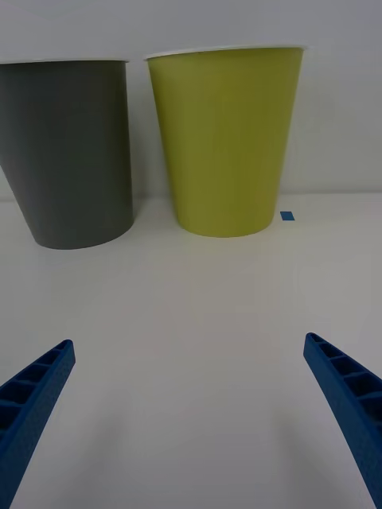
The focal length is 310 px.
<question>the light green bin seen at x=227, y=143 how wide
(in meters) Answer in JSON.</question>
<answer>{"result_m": 0.170}</answer>
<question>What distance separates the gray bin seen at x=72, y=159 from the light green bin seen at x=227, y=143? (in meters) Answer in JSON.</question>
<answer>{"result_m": 0.190}</answer>
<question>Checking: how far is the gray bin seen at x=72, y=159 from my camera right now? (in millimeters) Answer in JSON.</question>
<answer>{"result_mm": 379}</answer>
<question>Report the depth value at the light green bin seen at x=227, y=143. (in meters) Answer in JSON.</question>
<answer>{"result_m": 0.379}</answer>
